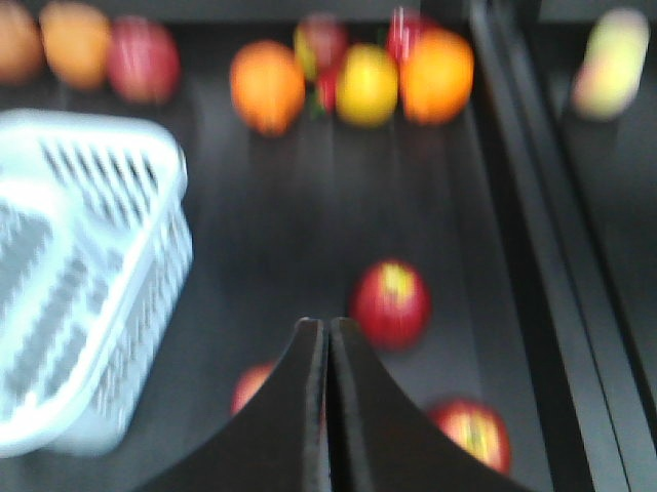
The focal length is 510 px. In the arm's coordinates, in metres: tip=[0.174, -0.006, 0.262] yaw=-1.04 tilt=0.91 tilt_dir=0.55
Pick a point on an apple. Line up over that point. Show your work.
Apple: at (391, 301)
Spot straight below the gripper: (332, 487)
Error right in the image ≈ 0.051 m
Error up in the image ≈ 0.140 m
Image right, in the arm's axes = (cos(yaw), sin(yaw)) = (cos(-1.04), sin(-1.04)) = (0.506, -0.862)
Image up, in the arm's axes = (-sin(yaw), cos(yaw)) = (0.862, 0.506)
Move = error right * image right + error up * image up = 0.051 * (0.506, -0.862) + 0.140 * (0.862, 0.506) = (0.146, 0.027) m
Target = tip + move = (0.174, -0.006) + (0.146, 0.027) = (0.320, 0.021) m
Length of the move = sqrt(0.146^2 + 0.027^2) = 0.148 m
Lined up already (within 0.02 m)? 0.148 >= 0.02, so no
